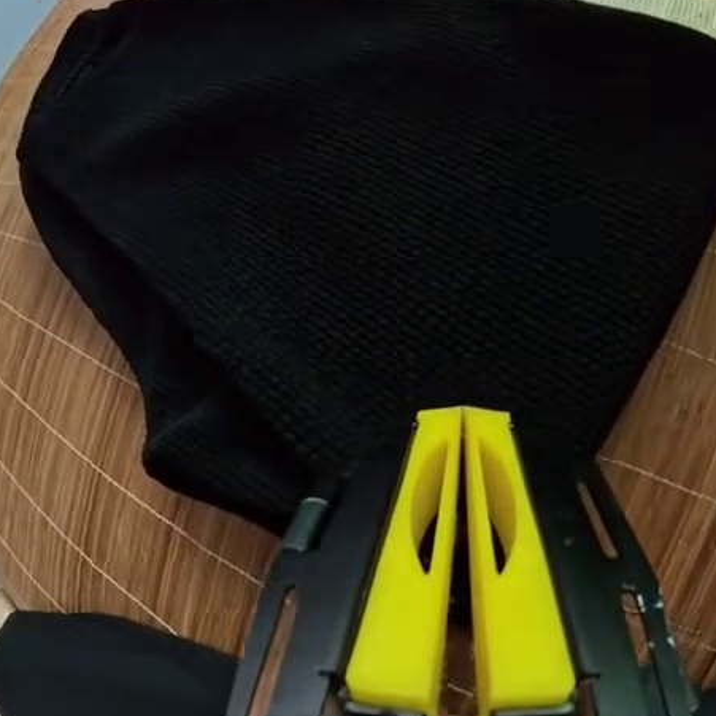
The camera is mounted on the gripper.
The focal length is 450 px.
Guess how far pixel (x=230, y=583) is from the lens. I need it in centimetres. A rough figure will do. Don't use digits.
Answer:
twenty-six centimetres
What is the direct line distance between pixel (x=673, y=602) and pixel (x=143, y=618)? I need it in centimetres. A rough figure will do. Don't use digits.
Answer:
thirty-six centimetres
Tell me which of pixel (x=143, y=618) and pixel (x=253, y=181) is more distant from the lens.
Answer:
pixel (x=143, y=618)
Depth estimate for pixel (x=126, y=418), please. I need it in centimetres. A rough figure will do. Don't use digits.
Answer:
thirty-two centimetres
